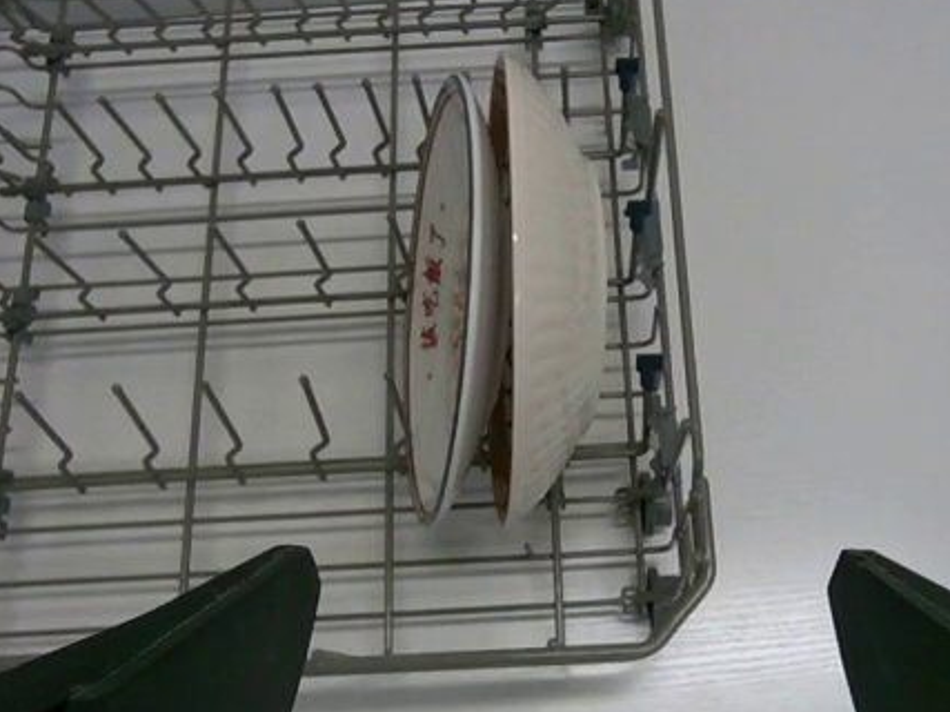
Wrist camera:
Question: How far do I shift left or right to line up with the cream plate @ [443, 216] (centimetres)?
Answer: 6.7 cm left

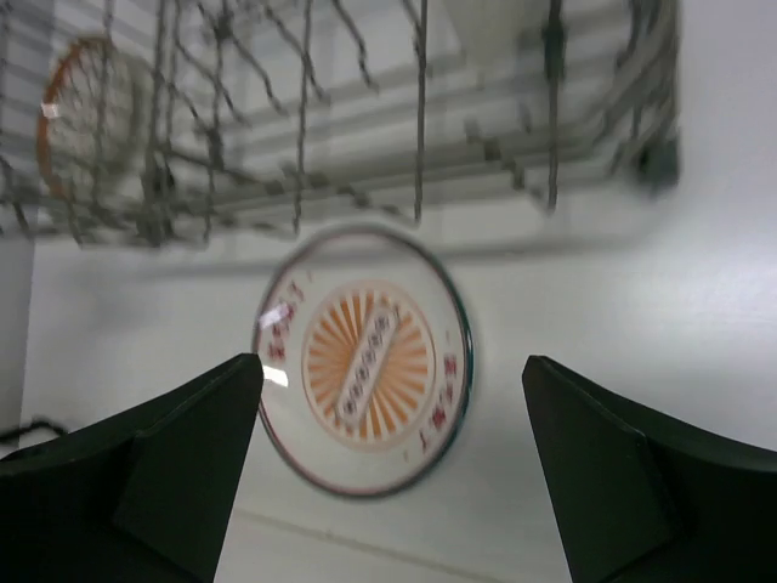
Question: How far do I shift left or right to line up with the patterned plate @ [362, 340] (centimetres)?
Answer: 2.3 cm left

